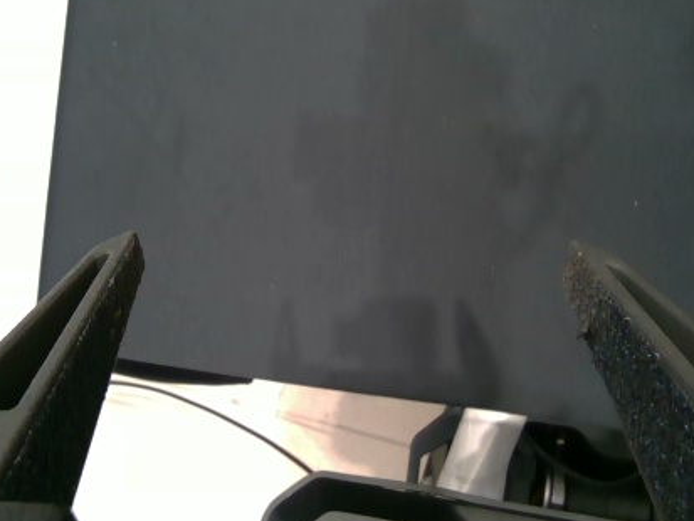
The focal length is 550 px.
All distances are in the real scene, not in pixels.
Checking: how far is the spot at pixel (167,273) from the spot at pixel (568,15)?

Approximately 288 mm

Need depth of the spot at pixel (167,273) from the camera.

Approximately 347 mm

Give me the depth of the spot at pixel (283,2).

Approximately 343 mm

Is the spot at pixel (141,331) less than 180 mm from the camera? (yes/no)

No

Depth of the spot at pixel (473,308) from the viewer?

Approximately 329 mm

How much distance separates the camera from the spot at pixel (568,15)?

Approximately 326 mm

